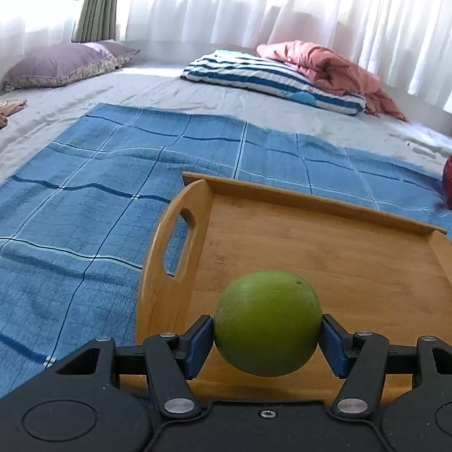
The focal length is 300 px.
Question: Depth estimate for the green round fruit, please. Use inches. Tell me briefly.
Answer: Approximately 4.9 inches.

Question: the green round fruit, width
Use inches. Tell me briefly.
Answer: Probably around 2.0 inches.

Question: the striped pillow @ (273, 80) vs the blue checked blanket @ (71, 221), which is further away
Tell me briefly.
Answer: Looks like the striped pillow.

Question: Depth reading at the pink blanket @ (328, 66) (inches)? Answer in a sentence.
Answer: Its depth is about 36.1 inches.

Question: What depth would a depth sensor at the camera report for the purple pillow @ (59, 65) (inches)? Tell me briefly.
Answer: Somewhere near 28.1 inches.

Question: Please tell me the depth of the wooden tray as seen from the camera. Use inches. Tell me briefly.
Answer: Somewhere near 12.1 inches.

